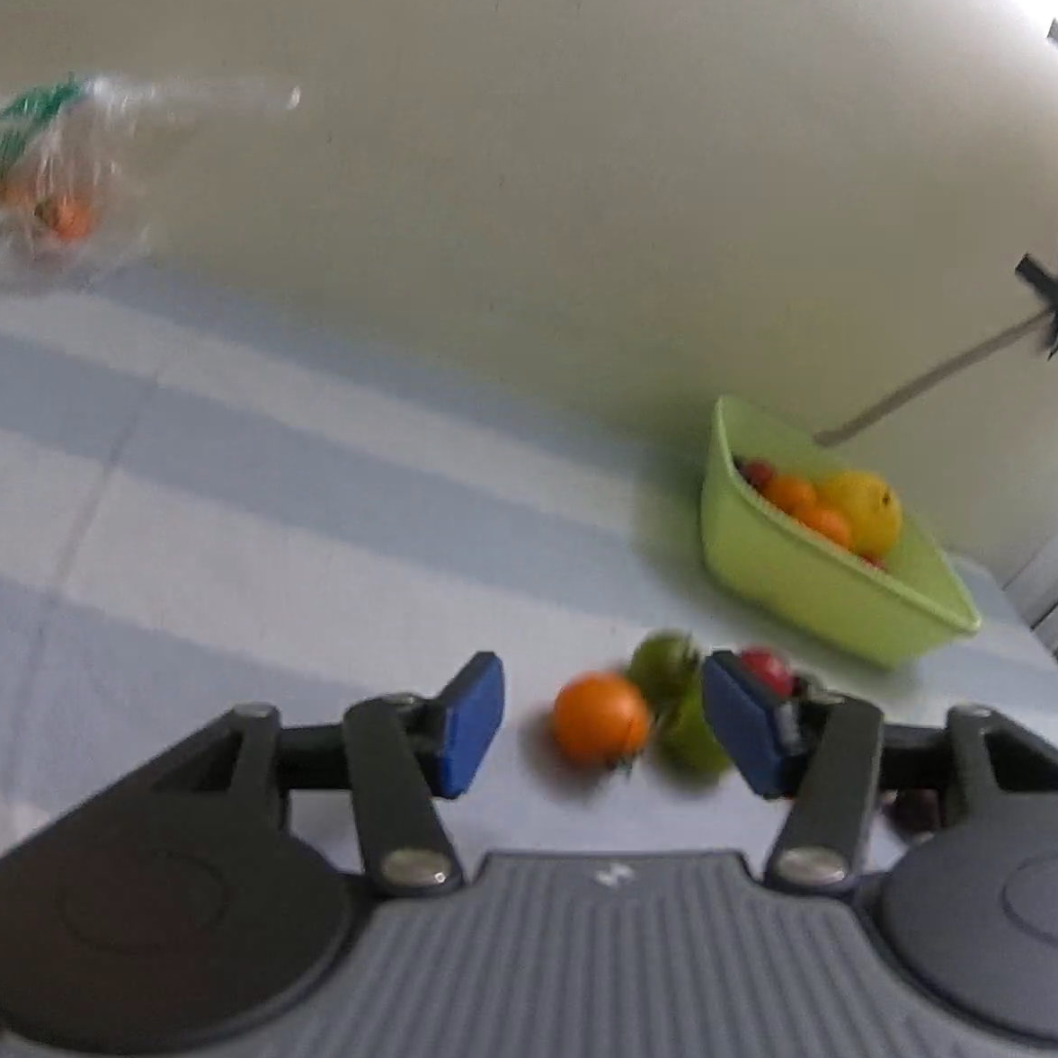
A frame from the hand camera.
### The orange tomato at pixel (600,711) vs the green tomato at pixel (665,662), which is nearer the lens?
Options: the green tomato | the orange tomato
the orange tomato

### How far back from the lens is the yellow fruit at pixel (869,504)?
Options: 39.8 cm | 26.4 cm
39.8 cm

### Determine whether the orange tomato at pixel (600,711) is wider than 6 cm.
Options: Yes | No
No

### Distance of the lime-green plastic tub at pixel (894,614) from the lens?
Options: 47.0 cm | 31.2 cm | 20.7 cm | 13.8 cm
31.2 cm

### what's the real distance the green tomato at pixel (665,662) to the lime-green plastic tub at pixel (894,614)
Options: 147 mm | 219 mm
147 mm

